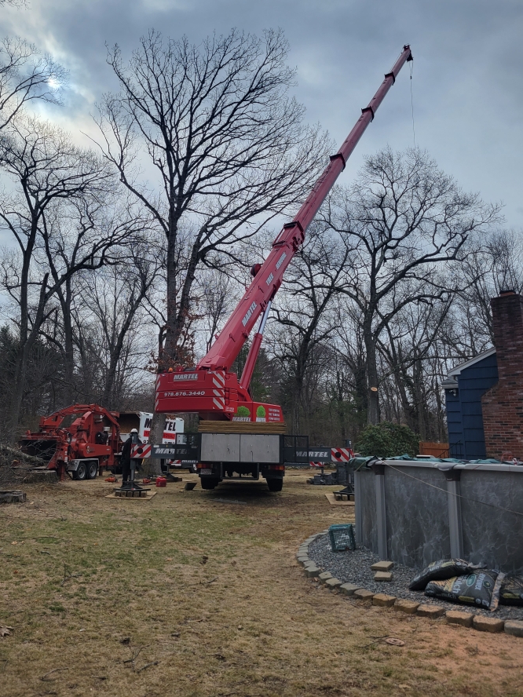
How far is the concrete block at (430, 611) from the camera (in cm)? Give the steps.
Edge pixels: (417, 609), (444, 613)
Actual size ≈ 24.0 cm
Apparent size = √((444 - 417)² + (613 - 609)²) = 27 px
Focal length ≈ 530 px
Depth = focal length · actual size / apparent size = 530 · 24.0 / 27 = 471.1 cm
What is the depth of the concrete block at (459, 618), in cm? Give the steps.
Edge pixels: (445, 614), (472, 620)
Actual size ≈ 23.0 cm
Apparent size = √((472 - 445)² + (620 - 614)²) = 28 px
Depth = focal length · actual size / apparent size = 530 · 23.0 / 28 = 435.4 cm
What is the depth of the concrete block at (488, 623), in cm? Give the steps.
Edge pixels: (472, 621), (504, 626)
Actual size ≈ 25.6 cm
Apparent size = √((504 - 472)² + (626 - 621)²) = 32 px
Depth = focal length · actual size / apparent size = 530 · 25.6 / 32 = 424.0 cm
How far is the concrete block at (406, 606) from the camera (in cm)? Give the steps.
Edge pixels: (394, 603), (417, 608)
Actual size ≈ 21.8 cm
Apparent size = √((417 - 394)² + (608 - 603)²) = 24 px
Depth = focal length · actual size / apparent size = 530 · 21.8 / 24 = 481.4 cm
